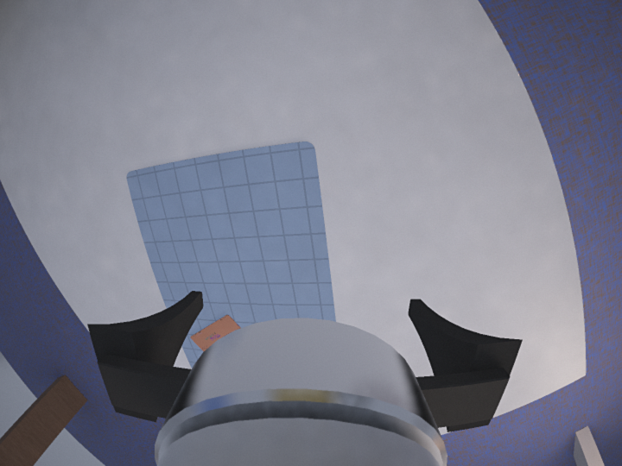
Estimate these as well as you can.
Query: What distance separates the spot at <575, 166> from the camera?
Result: Roughly 31.9 in
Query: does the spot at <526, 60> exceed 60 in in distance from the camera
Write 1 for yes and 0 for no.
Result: 0
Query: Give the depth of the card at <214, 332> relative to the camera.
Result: Roughly 15.5 in
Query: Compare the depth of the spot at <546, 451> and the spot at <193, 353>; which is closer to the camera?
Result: The spot at <193, 353>
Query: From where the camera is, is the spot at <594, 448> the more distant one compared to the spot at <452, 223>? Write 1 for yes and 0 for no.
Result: 1
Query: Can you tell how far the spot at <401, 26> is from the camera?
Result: Roughly 9.0 in
